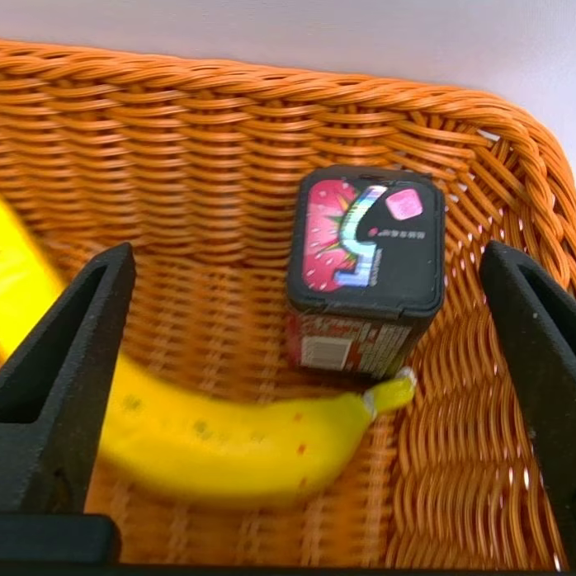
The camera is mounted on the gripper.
What's the minimum gripper opening that fits around the black gum box at (366, 261)? Answer in inches. Answer: 1.7 inches.
Whats the length of the black gum box at (366, 261)
Answer in inches. Answer: 2.9 inches.
I'm wondering how far the orange basket at (146, 149) is from the pink label at (403, 201). Answer in inches. Answer: 4.1 inches.
